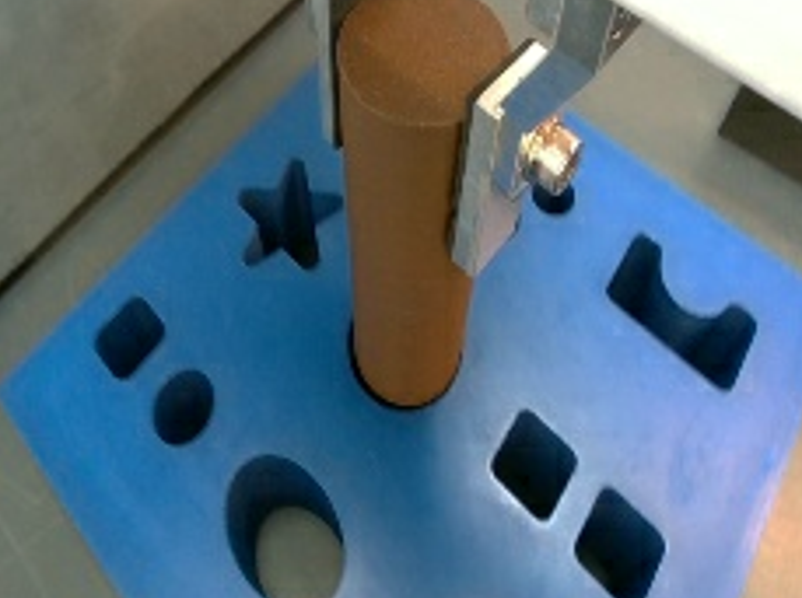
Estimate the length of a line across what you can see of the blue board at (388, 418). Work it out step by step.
Physical size ≈ 25.0 cm
Edge pixels: (78, 311), (753, 546)
Size in pixels = √((753 - 78)² + (546 - 311)²) = 715 px
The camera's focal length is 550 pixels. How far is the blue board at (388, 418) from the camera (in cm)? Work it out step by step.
Depth = focal length · physical size / size in pixels = 550 · 25.0 / 715 = 19.2 cm
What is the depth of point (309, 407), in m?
0.198
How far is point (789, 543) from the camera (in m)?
0.223
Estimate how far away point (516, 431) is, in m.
0.209
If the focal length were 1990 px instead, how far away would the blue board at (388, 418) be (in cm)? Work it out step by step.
Depth = focal length · physical size / size in pixels = 1990 · 25.0 / 715 = 69.6 cm
